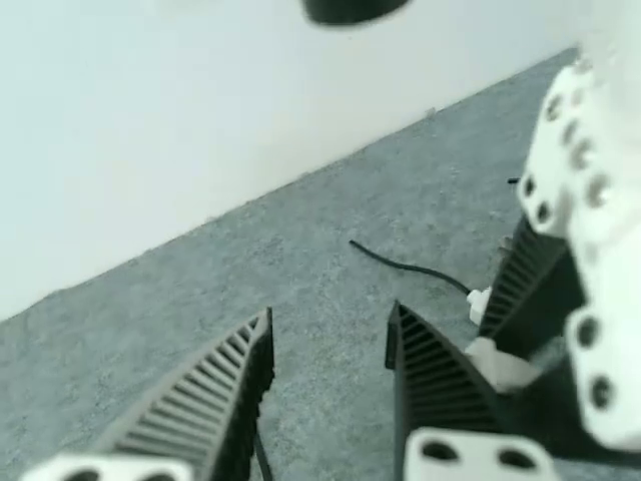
nearer item, the spot at (344,321) vs the spot at (470,372):
spot at (470,372)
the spot at (393,261) depth (cm):
42
viewer distance to the spot at (485,280) (cm):
38
measured depth of the spot at (148,419) (cm):
8
the spot at (120,179) depth (cm):
45
the spot at (273,206) distance to camera (cm):
52
straight-line distance the spot at (273,206) to the spot at (344,321) (cm):
19
